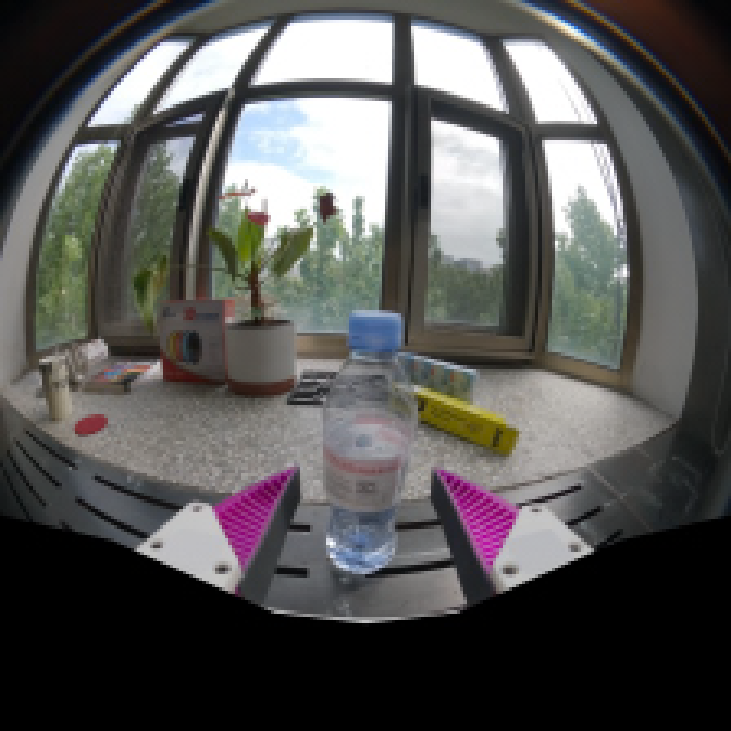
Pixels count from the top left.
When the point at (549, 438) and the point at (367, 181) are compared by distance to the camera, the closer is the point at (549, 438).
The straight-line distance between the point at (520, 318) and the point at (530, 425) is 26 inches.
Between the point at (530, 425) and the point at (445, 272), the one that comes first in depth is the point at (530, 425).
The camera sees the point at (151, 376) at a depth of 26 inches.
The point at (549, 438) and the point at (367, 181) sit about 38 inches from each other.
